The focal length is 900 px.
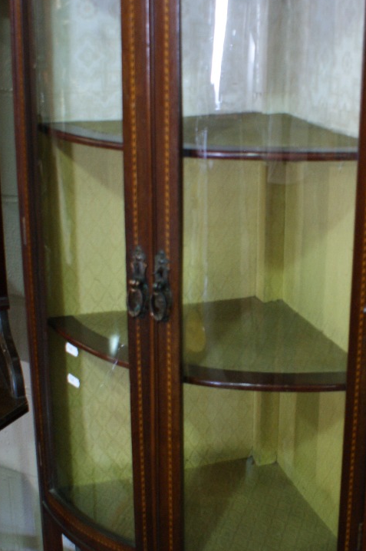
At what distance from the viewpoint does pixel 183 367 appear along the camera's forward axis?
138 centimetres

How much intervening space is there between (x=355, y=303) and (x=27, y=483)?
1441 mm

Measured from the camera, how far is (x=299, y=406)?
1486 mm

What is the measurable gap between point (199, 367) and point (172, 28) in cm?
50

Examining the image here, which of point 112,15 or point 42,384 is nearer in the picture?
point 112,15

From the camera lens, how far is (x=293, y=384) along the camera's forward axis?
4.40ft

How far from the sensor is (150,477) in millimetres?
1437

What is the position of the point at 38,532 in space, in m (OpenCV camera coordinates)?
(-0.40, 0.71, 2.46)

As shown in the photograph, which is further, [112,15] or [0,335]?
[0,335]

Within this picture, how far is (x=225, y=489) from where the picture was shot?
60.5 inches

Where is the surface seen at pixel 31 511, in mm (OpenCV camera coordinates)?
(-416, 650, 2456)

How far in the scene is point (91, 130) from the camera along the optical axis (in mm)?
1429

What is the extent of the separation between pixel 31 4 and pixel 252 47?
0.37 metres

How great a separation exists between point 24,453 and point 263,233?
124 centimetres

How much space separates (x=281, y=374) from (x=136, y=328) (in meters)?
0.23

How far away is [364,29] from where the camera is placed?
46.9 inches

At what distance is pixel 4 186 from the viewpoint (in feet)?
7.16

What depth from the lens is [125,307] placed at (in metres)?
1.49

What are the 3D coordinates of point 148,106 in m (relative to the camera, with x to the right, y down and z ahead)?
(-0.05, -0.23, 1.28)

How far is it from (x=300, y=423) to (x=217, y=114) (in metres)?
0.53

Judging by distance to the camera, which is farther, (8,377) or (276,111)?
(8,377)
